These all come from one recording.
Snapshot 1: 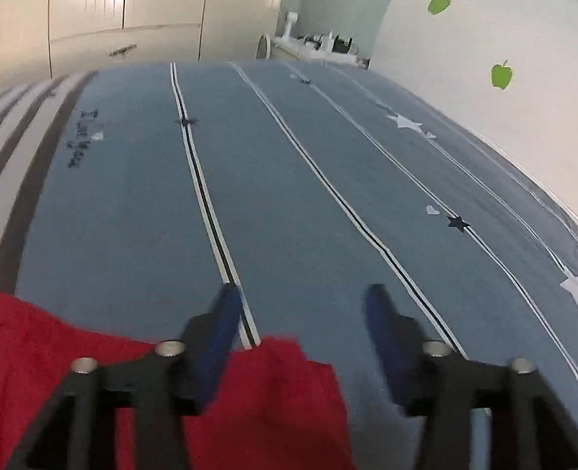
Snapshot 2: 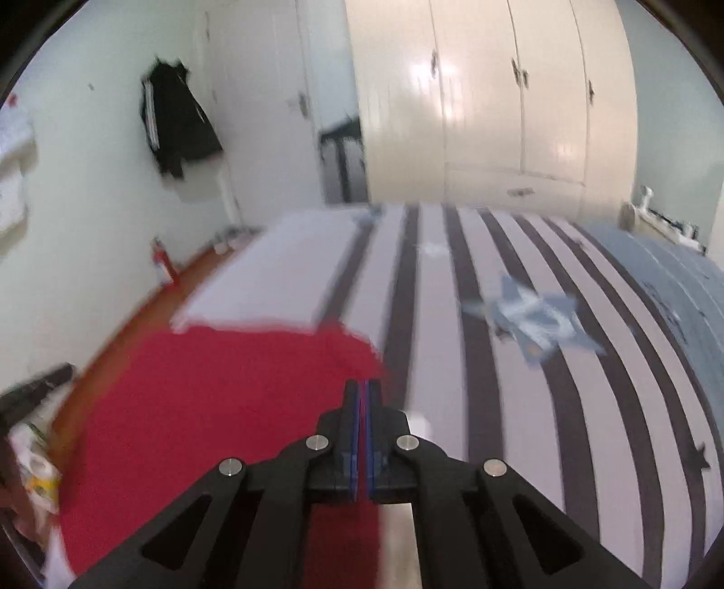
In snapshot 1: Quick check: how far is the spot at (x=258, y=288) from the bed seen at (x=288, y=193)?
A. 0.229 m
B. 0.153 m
B
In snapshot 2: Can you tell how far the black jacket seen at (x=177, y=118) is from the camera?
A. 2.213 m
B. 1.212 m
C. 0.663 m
B
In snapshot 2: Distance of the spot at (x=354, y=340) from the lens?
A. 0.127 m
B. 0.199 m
B
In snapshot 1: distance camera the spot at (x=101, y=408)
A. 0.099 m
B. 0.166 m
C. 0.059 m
C
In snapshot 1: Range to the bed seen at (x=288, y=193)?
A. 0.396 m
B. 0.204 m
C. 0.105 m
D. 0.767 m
A
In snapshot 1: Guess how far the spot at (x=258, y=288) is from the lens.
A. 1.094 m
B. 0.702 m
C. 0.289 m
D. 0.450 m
C
